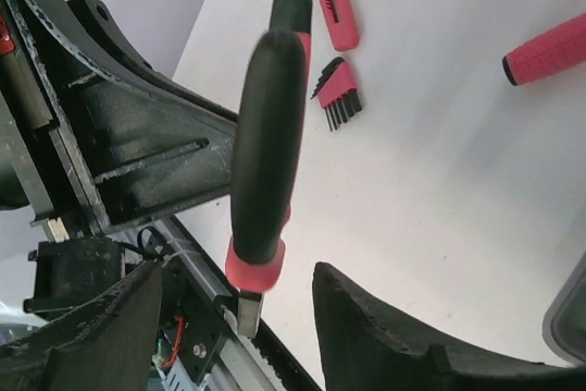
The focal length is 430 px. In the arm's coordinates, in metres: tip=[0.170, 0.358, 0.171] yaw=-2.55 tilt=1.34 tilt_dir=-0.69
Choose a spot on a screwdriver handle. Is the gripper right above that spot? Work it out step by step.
Screwdriver handle: pixel (556, 49)
Spot straight below the gripper: (256, 274)
Error right in the image ~ 0.081 m
Error up in the image ~ 0.123 m
Image right, in the arm's axes = (cos(yaw), sin(yaw)) = (cos(-2.55), sin(-2.55)) = (-0.830, -0.558)
Image up, in the arm's axes = (-sin(yaw), cos(yaw)) = (0.558, -0.830)
Move = error right * image right + error up * image up = 0.081 * (-0.830, -0.558) + 0.123 * (0.558, -0.830) = (0.001, -0.147) m
New position = tip + move = (0.170, 0.358) + (0.001, -0.147) = (0.171, 0.211) m
Distance to move = sqrt(0.001**2 + (-0.147)**2) = 0.147 m
Lined up (within 0.02 m)? 0.147 >= 0.02, so no
